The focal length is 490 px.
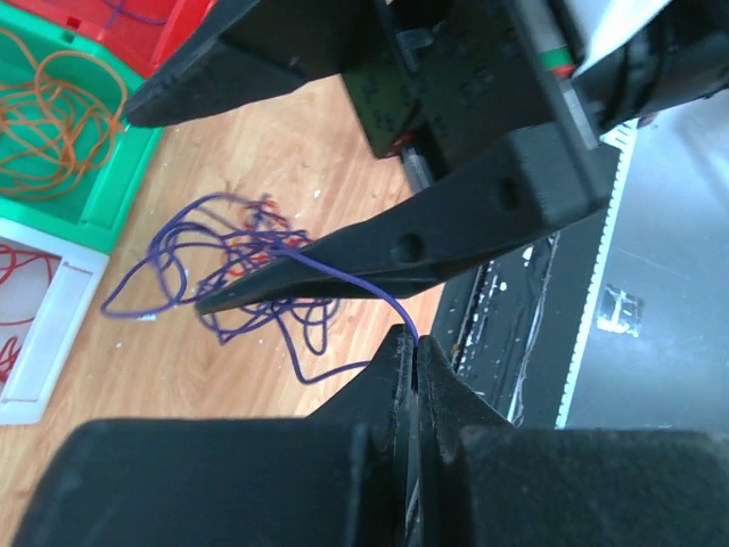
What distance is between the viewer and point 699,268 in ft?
1.747

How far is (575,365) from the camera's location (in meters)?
0.481

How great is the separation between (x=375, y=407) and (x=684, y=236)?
1.902ft

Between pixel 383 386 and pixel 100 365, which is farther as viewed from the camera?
pixel 100 365

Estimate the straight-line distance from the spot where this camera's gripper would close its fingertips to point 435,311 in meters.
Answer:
0.309

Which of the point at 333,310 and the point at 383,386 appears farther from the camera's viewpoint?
the point at 333,310

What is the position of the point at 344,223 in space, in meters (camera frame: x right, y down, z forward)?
(-0.016, -0.043, 0.438)

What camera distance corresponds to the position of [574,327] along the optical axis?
1.589 ft

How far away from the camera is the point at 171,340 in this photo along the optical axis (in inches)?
15.69

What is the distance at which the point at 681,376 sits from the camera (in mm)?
515

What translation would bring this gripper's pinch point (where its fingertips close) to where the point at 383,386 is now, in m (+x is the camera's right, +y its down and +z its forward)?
(-0.011, 0.002, -0.052)

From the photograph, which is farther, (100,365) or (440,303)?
(440,303)

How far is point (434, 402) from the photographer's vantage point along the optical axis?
8.8 cm

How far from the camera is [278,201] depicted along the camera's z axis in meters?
0.426

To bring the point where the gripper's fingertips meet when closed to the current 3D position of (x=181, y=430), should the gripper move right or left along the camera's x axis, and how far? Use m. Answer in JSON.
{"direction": "left", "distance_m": 0.028}

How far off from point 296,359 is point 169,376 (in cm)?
9.7

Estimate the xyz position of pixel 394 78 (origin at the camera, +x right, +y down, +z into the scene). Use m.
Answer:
(0.010, -0.063, 0.158)

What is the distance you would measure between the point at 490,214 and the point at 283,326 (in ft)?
1.034

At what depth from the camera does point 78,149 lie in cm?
38.7

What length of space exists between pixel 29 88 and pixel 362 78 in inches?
12.66

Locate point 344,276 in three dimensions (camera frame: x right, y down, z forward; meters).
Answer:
(-0.005, 0.001, 0.137)

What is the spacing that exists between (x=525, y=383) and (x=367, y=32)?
0.389 meters

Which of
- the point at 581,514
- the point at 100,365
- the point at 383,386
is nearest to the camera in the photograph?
the point at 581,514

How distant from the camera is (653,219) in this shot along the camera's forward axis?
0.521 m

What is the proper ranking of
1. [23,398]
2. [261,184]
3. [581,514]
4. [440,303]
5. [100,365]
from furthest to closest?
[440,303], [261,184], [100,365], [23,398], [581,514]

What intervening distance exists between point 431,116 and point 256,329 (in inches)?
11.93

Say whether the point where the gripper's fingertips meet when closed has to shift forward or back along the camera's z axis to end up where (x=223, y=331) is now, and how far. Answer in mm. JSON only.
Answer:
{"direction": "forward", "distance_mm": 250}
